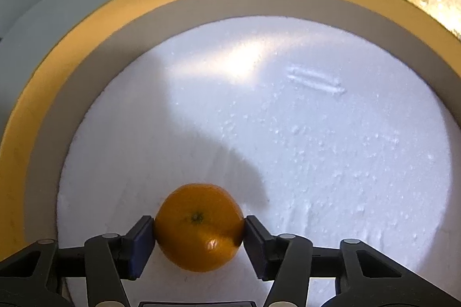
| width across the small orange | 4.1cm |
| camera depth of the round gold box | 13.8cm |
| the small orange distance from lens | 12.4cm |
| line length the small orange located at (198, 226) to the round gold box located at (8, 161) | 11.0cm |
